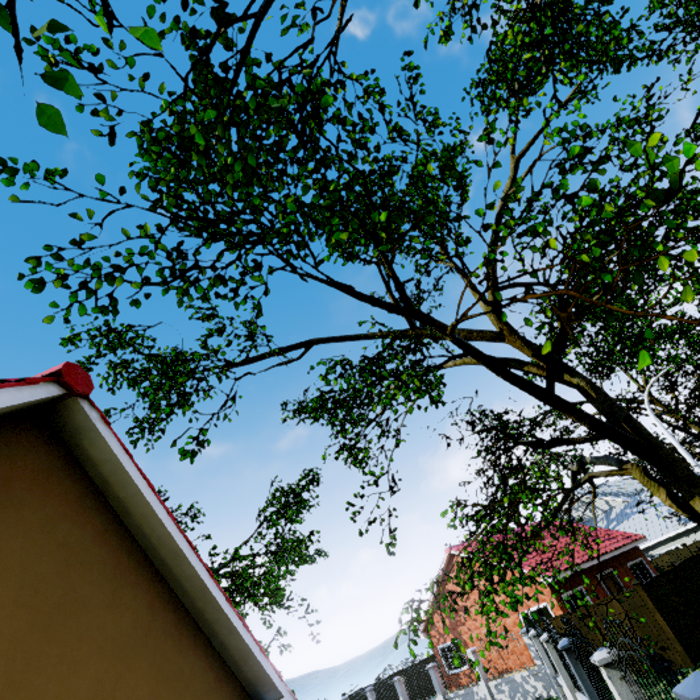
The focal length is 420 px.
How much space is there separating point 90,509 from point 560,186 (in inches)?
202

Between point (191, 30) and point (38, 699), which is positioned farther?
point (191, 30)

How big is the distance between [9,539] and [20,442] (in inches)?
27.7

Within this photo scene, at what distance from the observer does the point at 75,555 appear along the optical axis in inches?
129

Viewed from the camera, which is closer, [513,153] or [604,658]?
[604,658]

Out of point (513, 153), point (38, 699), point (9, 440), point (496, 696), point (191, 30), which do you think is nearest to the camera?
point (38, 699)

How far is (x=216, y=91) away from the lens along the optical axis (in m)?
4.41

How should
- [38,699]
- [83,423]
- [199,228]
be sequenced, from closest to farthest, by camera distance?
[38,699]
[83,423]
[199,228]

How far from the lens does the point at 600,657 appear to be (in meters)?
6.84

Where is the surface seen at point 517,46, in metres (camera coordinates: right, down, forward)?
(4.38, -7.97, 10.63)

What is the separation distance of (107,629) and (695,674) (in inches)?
196

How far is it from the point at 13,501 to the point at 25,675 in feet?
3.38

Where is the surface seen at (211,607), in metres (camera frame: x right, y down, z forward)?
(-1.37, 2.52, 4.32)

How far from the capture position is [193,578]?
165 inches

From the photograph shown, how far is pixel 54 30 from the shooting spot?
1.28m

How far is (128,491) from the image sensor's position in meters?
3.82

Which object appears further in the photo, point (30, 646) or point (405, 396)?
point (405, 396)

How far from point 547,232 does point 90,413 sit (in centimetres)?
496

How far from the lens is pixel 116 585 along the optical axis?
11.6ft

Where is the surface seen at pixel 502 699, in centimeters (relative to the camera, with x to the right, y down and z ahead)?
(684, 1551, 1996)

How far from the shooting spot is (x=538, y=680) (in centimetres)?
1865

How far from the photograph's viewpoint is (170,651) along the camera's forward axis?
3.84m

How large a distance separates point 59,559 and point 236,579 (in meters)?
19.5
